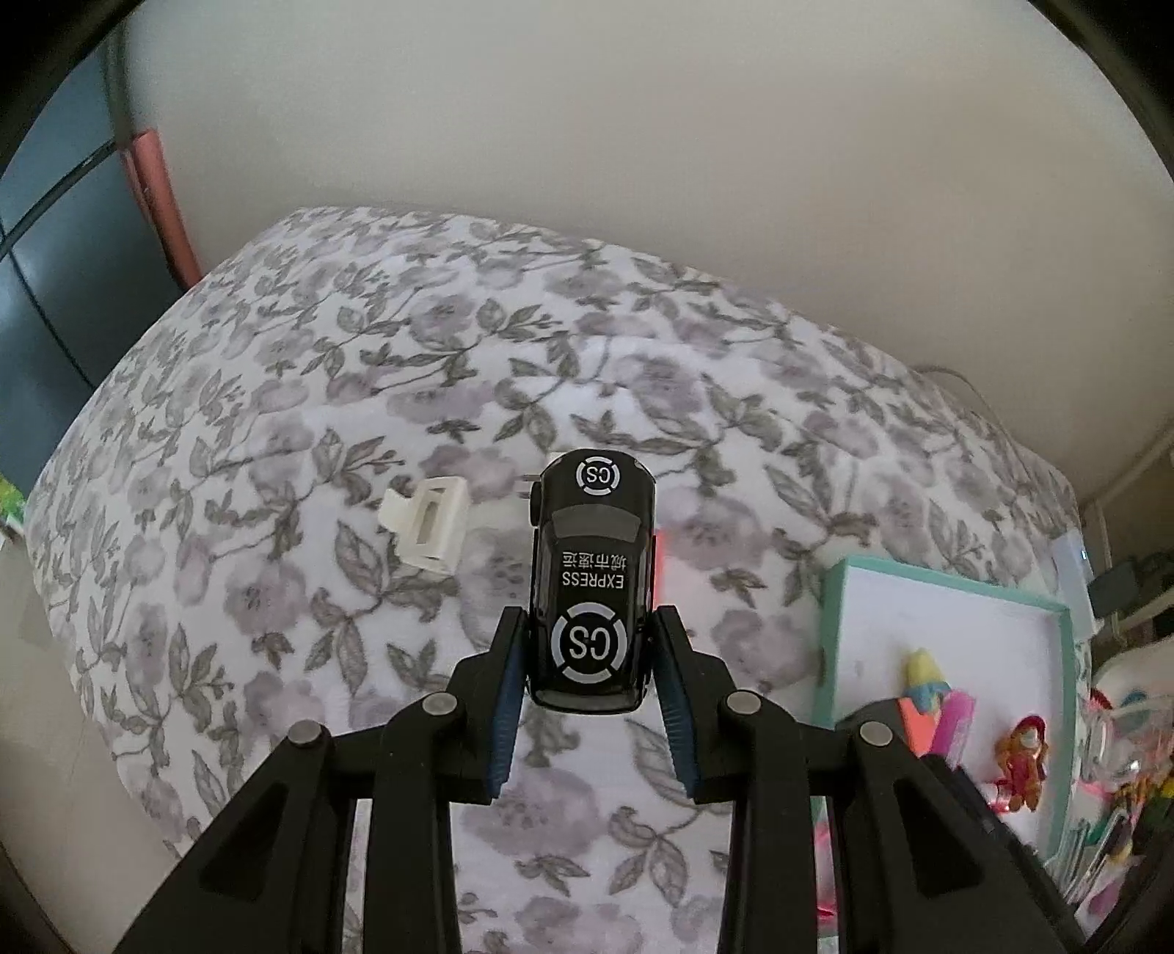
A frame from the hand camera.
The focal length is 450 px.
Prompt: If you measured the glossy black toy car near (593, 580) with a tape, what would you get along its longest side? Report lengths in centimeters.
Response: I'd say 6.9 centimeters.

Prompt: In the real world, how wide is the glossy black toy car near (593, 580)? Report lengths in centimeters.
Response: About 3.0 centimeters, judging by the image.

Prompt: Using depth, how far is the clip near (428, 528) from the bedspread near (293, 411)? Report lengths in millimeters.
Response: Roughly 185 millimeters in a straight line.

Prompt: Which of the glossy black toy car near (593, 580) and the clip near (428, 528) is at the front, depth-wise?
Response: The glossy black toy car, it seems.

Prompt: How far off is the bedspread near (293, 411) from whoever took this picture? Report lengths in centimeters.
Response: The depth is 30.3 centimeters.

